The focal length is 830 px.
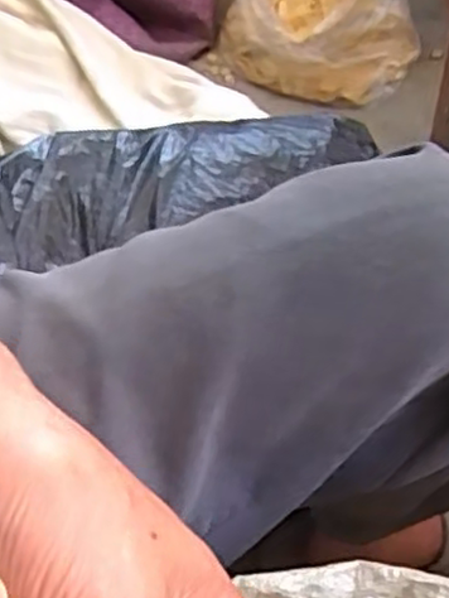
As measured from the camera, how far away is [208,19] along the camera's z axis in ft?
3.727

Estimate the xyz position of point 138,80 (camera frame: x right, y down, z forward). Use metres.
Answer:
(-0.108, -0.276, 1.047)

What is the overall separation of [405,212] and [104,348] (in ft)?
0.455

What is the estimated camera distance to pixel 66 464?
232 mm

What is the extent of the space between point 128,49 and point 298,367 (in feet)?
2.721

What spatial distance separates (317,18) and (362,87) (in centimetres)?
10.7

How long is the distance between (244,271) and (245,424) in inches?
2.65

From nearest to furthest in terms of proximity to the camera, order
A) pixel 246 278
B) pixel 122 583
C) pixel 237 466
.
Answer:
pixel 122 583, pixel 246 278, pixel 237 466

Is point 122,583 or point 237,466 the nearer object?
point 122,583

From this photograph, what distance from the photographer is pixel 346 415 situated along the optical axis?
0.358 metres

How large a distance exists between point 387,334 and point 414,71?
0.862 meters

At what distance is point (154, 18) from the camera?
1.142 meters

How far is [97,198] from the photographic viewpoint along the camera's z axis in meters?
0.749

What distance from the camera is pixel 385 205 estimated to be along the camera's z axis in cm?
34.4

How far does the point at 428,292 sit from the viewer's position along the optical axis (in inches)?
12.96

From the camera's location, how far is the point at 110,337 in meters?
0.352

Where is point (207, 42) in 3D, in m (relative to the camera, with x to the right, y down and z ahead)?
(-0.023, -0.354, 1.138)

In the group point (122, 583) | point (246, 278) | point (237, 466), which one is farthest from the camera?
point (237, 466)

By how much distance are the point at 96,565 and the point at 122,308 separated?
0.156 metres

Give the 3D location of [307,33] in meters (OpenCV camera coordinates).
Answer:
(0.103, -0.328, 1.014)

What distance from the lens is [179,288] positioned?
35.1 cm
